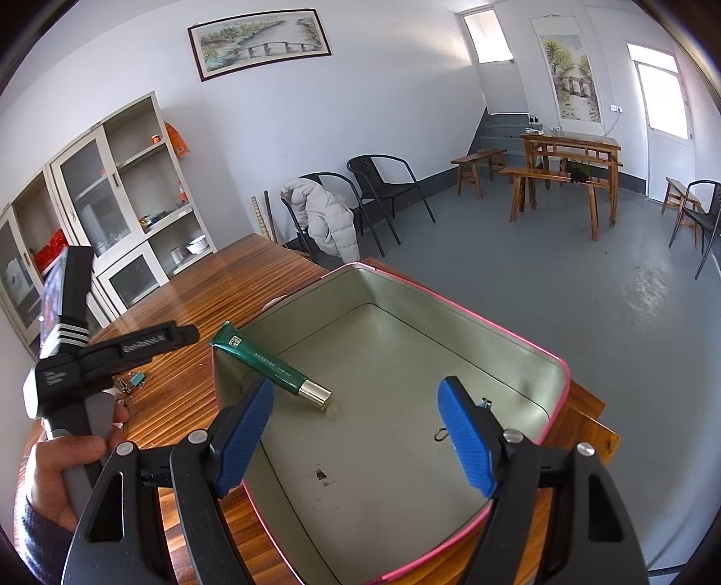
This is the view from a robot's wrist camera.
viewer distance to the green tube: 22.0 cm
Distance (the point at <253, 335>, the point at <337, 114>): 248.0 cm
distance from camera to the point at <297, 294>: 27.7 cm
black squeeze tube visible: no
